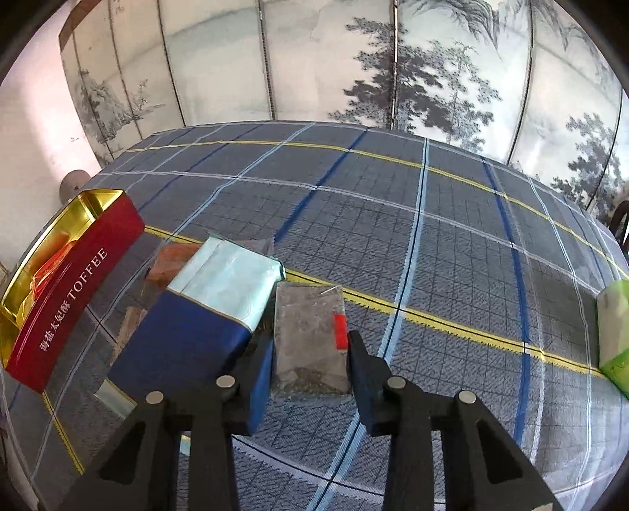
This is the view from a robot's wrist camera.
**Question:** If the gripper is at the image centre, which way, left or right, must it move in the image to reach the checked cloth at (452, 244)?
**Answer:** right

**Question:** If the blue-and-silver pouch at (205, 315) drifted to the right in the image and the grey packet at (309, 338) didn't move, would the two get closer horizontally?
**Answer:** yes

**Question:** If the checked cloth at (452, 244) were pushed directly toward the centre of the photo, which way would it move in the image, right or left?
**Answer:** left

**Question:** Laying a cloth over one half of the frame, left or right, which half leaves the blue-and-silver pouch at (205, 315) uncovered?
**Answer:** right

